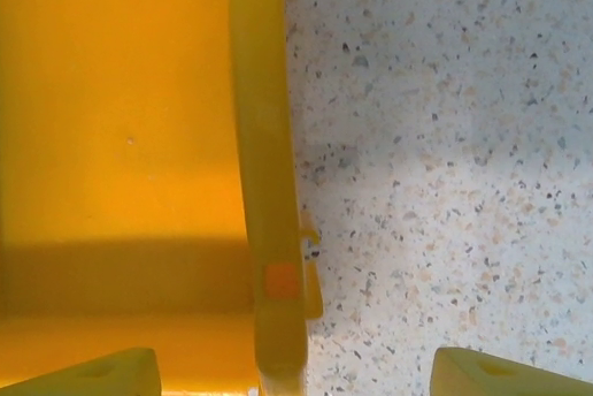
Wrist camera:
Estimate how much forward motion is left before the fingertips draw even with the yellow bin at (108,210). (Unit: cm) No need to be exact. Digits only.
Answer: 8
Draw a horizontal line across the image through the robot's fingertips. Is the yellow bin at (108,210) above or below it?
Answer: above
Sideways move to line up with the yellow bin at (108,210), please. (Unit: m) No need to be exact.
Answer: left by 0.07
